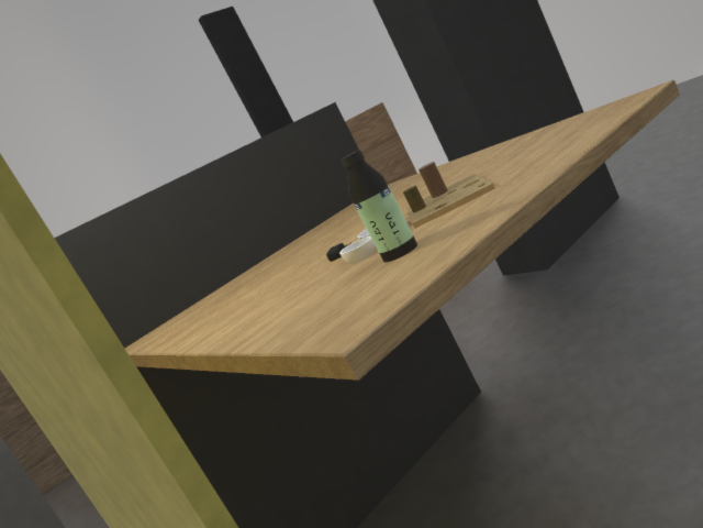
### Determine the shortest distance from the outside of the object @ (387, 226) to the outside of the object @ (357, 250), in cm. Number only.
5.7

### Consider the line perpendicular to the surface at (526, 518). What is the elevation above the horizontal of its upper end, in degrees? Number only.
90

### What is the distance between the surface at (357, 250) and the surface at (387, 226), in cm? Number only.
11.4

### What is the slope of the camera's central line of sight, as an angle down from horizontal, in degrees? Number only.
11

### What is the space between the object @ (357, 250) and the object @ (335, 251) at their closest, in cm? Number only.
5.1

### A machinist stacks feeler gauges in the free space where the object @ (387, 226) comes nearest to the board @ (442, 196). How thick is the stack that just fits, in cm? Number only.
8.6

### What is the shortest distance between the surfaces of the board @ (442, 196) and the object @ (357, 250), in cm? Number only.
6.6

